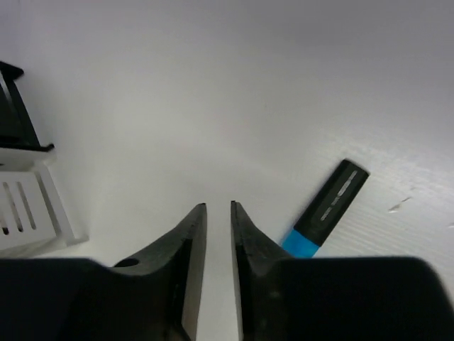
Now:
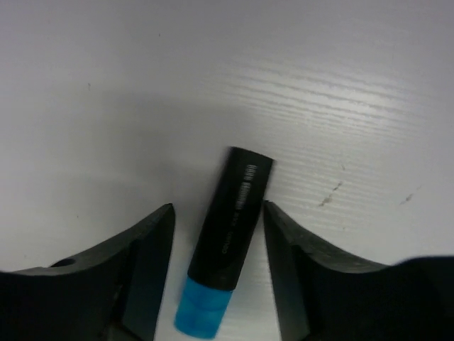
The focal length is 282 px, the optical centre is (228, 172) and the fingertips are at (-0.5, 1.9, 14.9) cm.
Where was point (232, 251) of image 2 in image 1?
[328, 219]
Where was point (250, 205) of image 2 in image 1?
[347, 196]
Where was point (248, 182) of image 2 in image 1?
[350, 180]
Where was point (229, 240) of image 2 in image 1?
[328, 212]
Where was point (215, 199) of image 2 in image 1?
[325, 187]
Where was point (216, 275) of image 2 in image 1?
[312, 231]
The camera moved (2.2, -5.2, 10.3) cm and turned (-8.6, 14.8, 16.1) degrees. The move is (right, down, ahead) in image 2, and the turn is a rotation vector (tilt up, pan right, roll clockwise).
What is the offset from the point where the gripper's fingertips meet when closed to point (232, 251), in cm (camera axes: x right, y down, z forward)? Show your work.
Same point in image 1: (328, 219)
Lens distortion: small
Corrected for the turn = (328, 219) rotated by (8.6, -14.8, -16.1) degrees = (254, 157)
Parallax in y = 157 − 251 = -94 px
Pixels from centre = 157 − 172 = -15 px
Depth = (focal length × move down − pixels from centre × move ahead) / parallax = (282 × (-5.2) − (-15) × 10.3) / (-94) = (-1466.4 − (-154.5)) / (-94) = -1311.9 / (-94) = 14.0 cm
Right of the camera = (x − centre x) × depth / focal length = (232 − 228) × 14.0 / 282 = 0.2 cm
Down from the camera = (y − centre y) × depth / focal length = (251 − 172) × 14.0 / 282 = 3.9 cm
Offset = (right, down, depth) − fingertips = (0.2, 3.9, 14.0) − (-0.5, 1.9, 14.9) = (0.7, 2.0, -0.9) cm
Would closing now pinch that exact spot? yes
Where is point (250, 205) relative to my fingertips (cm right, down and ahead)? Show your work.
Same point in image 1: (347, 196)
Lens distortion: small
Corrected for the turn = (347, 196) rotated by (8.6, -14.8, -16.1) degrees = (265, 132)
Parallax in y = 132 − 205 = -73 px
Pixels from centre = 132 − 172 = -40 px
Depth = (focal length × move down − pixels from centre × move ahead) / parallax = (282 × (-5.2) − (-40) × 10.3) / (-73) = (-1466.4 − (-412)) / (-73) = -1054.4 / (-73) = 14.4 cm
Right of the camera = (x − centre x) × depth / focal length = (250 − 228) × 14.4 / 282 = 1.1 cm
Down from the camera = (y − centre y) × depth / focal length = (205 − 172) × 14.4 / 282 = 1.7 cm
Offset = (right, down, depth) − fingertips = (1.1, 1.7, 14.4) − (-0.5, 1.9, 14.9) = (1.6, -0.2, -0.5) cm
Would closing now pinch that exact spot? yes
